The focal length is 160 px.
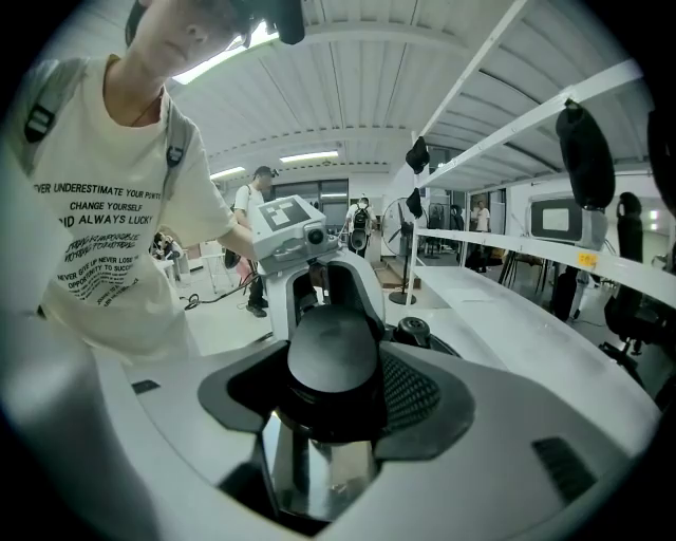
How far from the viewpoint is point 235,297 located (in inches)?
96.64

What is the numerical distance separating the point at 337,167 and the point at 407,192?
6.985ft

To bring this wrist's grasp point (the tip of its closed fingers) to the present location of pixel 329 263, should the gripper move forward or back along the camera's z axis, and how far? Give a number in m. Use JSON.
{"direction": "forward", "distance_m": 0.070}

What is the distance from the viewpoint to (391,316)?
72.79 inches

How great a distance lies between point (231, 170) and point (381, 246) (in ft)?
14.237

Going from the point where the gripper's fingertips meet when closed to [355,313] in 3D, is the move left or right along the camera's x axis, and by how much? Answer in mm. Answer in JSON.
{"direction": "right", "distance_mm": 22}

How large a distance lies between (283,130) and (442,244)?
488.7 centimetres

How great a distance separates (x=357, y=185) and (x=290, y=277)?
4.804m

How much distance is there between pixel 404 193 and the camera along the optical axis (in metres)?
4.019

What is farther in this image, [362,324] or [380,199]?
[380,199]

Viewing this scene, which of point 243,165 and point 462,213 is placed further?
point 243,165

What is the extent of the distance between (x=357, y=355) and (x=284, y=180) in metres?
5.366

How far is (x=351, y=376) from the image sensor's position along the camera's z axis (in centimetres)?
7.1

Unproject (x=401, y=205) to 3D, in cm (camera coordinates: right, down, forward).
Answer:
(93.1, -83.2, 202.5)

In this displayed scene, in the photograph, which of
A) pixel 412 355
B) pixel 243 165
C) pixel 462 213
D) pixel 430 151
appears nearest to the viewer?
pixel 412 355

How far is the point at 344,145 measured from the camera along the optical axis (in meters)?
3.079

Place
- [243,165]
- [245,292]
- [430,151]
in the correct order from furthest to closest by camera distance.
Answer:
[430,151], [243,165], [245,292]

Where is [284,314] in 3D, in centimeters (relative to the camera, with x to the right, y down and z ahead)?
(-4.3, 4.2, 13.1)

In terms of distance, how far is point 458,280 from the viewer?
3.492ft

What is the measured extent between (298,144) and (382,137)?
1640 mm

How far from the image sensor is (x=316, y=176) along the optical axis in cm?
440.3

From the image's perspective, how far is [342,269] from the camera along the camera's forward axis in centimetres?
17.4

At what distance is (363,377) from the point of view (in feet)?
0.231

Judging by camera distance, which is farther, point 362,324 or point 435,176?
point 435,176

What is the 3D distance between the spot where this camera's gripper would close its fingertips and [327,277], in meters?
0.088

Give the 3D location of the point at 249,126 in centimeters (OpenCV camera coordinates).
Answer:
(-148.4, -246.5, 208.1)

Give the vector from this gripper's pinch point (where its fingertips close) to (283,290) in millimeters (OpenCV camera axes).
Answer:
(-42, -30, 44)
